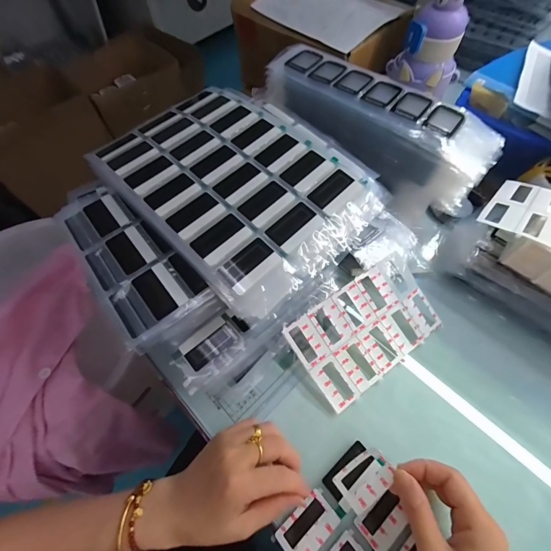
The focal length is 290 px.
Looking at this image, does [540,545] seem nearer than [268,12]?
Yes

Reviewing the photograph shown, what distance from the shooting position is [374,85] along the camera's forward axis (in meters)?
0.369

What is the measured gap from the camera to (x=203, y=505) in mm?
236

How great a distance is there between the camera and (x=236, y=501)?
9.01 inches

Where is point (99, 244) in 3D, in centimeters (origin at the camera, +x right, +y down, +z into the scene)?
(-18.6, -3.3, 30.3)

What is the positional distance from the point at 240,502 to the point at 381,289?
10.11 inches

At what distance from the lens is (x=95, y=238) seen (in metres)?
0.305

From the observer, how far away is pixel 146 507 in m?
0.252

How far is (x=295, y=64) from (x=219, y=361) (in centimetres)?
40.6

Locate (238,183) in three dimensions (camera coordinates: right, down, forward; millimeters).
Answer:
(-41, -100, 312)

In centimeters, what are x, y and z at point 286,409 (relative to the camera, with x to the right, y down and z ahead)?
(1.2, 15.1, 32.3)

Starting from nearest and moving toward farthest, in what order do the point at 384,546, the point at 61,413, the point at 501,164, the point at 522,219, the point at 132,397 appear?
1. the point at 384,546
2. the point at 522,219
3. the point at 501,164
4. the point at 61,413
5. the point at 132,397

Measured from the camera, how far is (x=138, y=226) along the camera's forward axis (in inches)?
12.36

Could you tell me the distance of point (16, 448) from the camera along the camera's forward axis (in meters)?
0.456

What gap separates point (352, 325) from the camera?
1.105 ft

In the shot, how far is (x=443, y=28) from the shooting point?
0.396 meters

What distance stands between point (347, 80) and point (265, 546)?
2.040 feet

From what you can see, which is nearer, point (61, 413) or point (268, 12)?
point (61, 413)

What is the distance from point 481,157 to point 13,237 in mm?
906

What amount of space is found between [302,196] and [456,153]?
0.593 ft

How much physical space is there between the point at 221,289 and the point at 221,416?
0.155 m

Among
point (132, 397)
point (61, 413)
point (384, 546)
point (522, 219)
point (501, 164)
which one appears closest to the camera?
point (384, 546)
